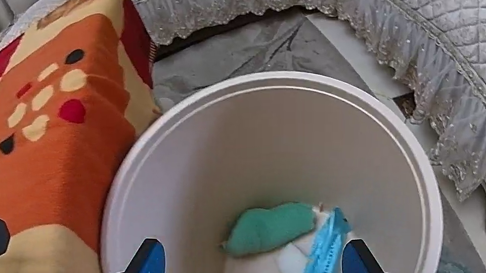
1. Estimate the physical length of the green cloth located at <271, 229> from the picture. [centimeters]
12.9 centimeters
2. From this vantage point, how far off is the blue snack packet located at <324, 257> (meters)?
0.390 meters
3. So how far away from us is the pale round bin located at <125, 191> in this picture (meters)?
0.257 meters
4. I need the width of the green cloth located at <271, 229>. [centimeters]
6.1 centimeters
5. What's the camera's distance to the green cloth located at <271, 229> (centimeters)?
42.5 centimeters
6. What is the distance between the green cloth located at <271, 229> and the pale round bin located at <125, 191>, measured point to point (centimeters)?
22.8 centimeters
